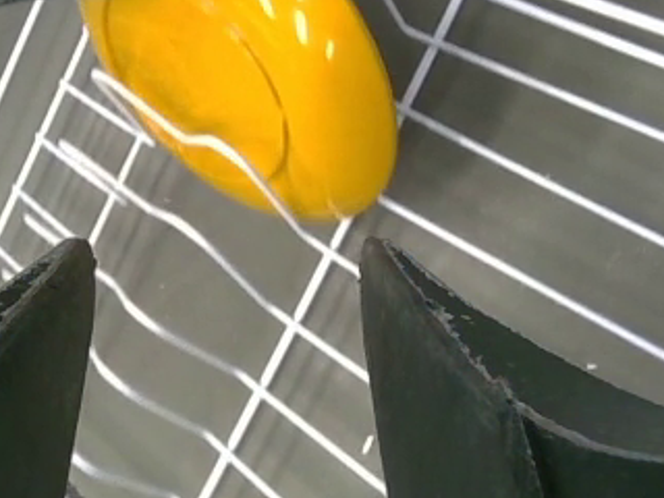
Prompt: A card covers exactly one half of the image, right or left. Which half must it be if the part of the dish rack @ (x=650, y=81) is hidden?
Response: right

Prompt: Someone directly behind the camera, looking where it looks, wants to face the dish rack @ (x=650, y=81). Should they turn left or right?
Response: right

